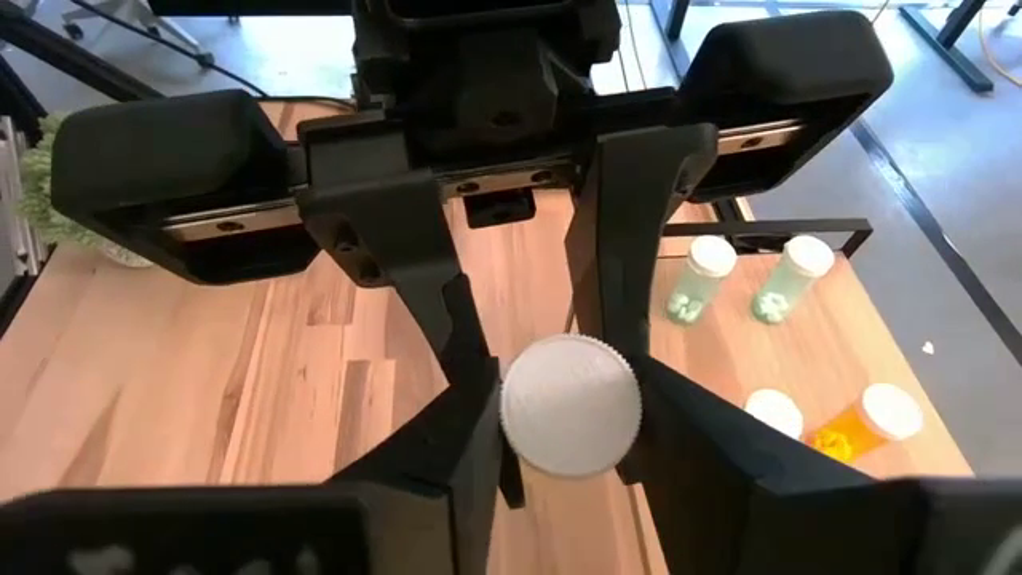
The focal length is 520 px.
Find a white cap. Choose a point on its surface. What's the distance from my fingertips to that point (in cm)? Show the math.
Where the fingertips would meet: at (571, 376), depth: about 10.9 cm
White cap: at (569, 390), depth: about 9.6 cm
Forward = object depth - fingertip depth = 9.6 - 10.9 = -1.3 cm
Right of the fingertips: about -0.2 cm
Down from the fingertips: about 0.0 cm
Total distance = sqrt(forward^2 + right^2 + down^2) = sqrt((-1.3)^2 + (-0.2)^2 + 0.0^2) = 1.3 cm
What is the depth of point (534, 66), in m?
0.122
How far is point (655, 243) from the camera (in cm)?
13.8
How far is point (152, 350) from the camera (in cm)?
47.2
